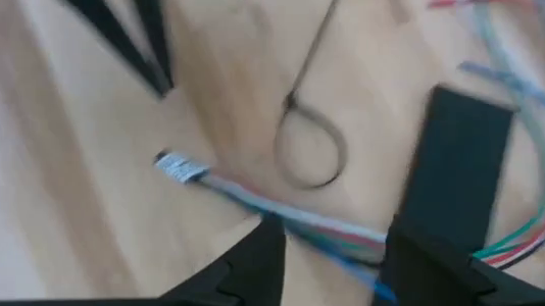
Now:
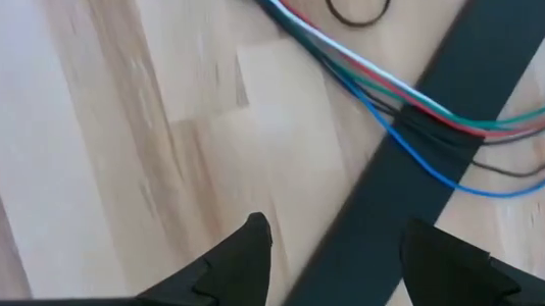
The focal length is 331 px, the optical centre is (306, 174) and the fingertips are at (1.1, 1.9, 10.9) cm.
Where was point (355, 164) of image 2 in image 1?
out of view
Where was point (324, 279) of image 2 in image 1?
out of view
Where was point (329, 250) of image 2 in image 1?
out of view
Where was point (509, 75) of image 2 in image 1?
[486, 190]
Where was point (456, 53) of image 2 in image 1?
[424, 187]
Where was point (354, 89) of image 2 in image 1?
[329, 253]
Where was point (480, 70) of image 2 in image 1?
[453, 197]
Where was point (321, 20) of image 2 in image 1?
[284, 192]
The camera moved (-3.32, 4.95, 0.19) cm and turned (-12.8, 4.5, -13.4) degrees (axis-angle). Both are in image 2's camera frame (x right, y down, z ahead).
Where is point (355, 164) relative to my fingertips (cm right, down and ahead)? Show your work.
Match in image 1: out of view, so can't triangulate
Estimated depth: about 18.9 cm
Right of the camera = (x - centre x) * depth / focal length = (355 - 306) * 18.9 / 331 = 2.8 cm
Down from the camera = (y - centre y) * depth / focal length = (164 - 174) * 18.9 / 331 = -0.6 cm
Offset = (right, down, depth) - fingertips = (2.8, -0.6, 18.9) - (1.1, 1.9, 10.9) = (1.7, -2.5, 8.0) cm
Would the fingertips close on that exact spot? no
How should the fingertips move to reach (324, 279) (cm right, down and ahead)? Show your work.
Match in image 1: out of view, so can't triangulate
Estimated depth: about 18.8 cm
Right of the camera = (x - centre x) * depth / focal length = (324 - 306) * 18.8 / 331 = 1.0 cm
Down from the camera = (y - centre y) * depth / focal length = (279 - 174) * 18.8 / 331 = 6.0 cm
Offset = (right, down, depth) - fingertips = (1.0, 6.0, 18.8) - (1.1, 1.9, 10.9) = (-0.1, 4.1, 7.9) cm
Would the fingertips close on that exact spot? no
